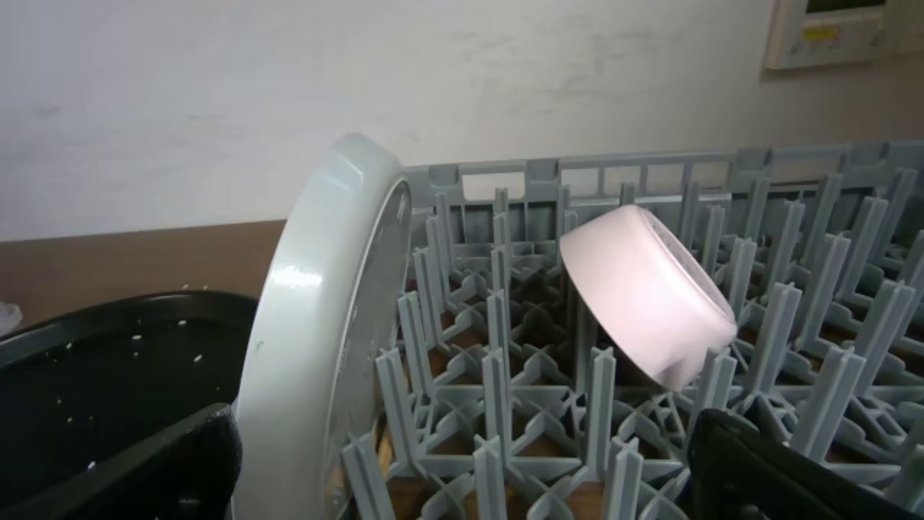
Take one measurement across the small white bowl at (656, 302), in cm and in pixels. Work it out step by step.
Actual size ≈ 10.3 cm
Edges: (589, 222), (703, 360)
Apparent size = √((703 − 589)² + (360 − 222)²) = 179 px
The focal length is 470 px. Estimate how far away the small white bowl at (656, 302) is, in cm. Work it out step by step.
Depth = focal length × actual size ÷ apparent size = 470 × 10.3 ÷ 179 = 27.0 cm
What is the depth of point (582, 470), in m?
0.257
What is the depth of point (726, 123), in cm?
58.1
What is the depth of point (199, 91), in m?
0.575
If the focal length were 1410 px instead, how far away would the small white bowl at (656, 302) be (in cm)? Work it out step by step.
Depth = focal length × actual size ÷ apparent size = 1410 × 10.3 ÷ 179 = 81.1 cm
